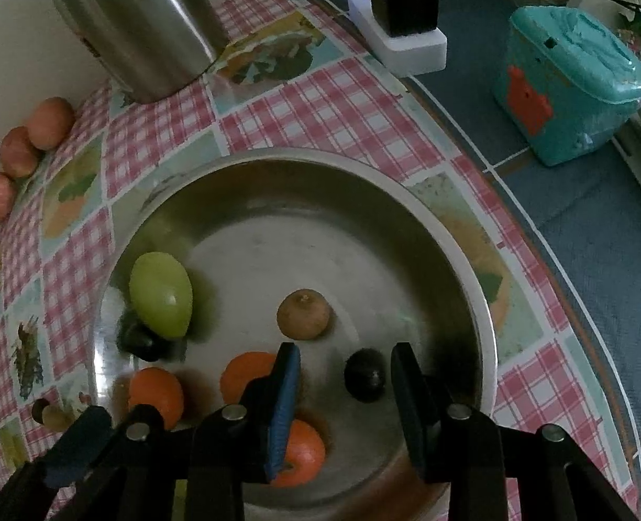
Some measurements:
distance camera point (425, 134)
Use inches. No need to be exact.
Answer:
The depth is 7 inches.
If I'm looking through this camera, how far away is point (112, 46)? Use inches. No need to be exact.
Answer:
Its depth is about 8 inches.
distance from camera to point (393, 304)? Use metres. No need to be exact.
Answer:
The camera is 0.16 metres from point (393, 304).
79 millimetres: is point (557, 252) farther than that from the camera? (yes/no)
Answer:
yes
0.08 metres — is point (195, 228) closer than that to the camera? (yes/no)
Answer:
no
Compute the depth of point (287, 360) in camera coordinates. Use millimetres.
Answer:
Estimated at 106 millimetres.
